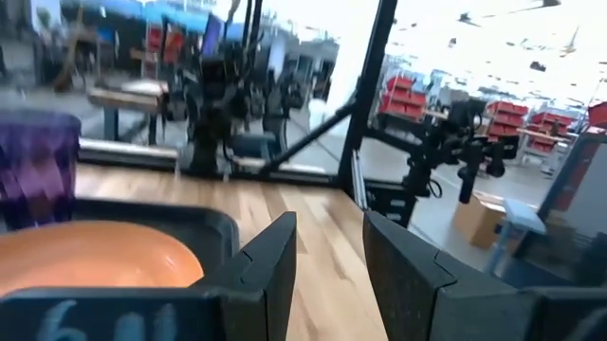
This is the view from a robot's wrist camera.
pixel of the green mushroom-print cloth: not visible
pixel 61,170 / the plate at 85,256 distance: 11.1cm
